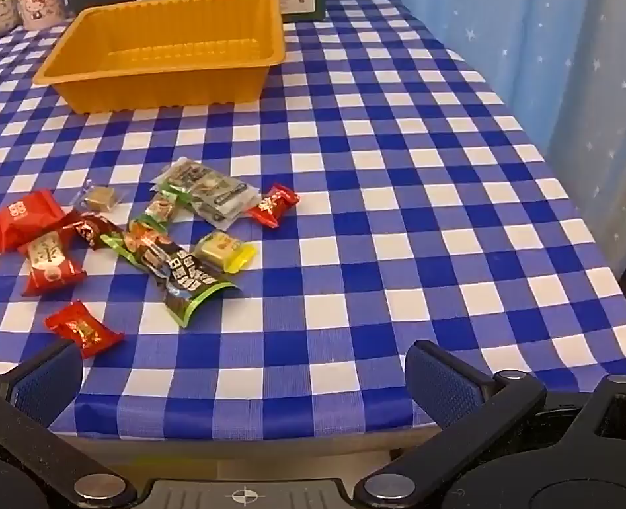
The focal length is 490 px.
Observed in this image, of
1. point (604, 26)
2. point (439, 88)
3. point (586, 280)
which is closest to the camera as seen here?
point (586, 280)

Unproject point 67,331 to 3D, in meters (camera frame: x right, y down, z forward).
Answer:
(-0.158, 0.052, 0.293)

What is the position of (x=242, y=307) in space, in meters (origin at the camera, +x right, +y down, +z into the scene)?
(-0.047, 0.036, 0.332)

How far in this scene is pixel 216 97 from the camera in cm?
50.2

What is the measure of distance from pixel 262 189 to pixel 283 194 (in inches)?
1.48

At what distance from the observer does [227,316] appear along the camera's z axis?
0.326 meters

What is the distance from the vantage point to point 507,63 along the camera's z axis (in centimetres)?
98.3

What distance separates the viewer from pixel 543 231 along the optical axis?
15.04 inches

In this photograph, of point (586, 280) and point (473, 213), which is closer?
point (586, 280)

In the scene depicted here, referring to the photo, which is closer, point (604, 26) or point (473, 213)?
point (473, 213)

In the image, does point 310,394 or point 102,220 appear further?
point 102,220

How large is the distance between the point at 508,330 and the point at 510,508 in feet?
0.946

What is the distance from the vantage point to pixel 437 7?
3.070 ft

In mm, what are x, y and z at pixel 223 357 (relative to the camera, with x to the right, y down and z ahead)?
(-55, 65, 304)

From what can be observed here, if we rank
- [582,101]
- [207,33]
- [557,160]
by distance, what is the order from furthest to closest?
[557,160]
[582,101]
[207,33]

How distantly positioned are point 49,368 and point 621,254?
1.429m

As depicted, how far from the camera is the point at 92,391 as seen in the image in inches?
10.67

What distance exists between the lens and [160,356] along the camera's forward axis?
0.994 feet

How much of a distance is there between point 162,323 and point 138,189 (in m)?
0.151

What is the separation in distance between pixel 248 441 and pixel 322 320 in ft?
0.323

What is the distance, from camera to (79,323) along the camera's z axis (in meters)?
0.294

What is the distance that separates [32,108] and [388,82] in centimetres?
43.3

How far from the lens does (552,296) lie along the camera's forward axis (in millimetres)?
337
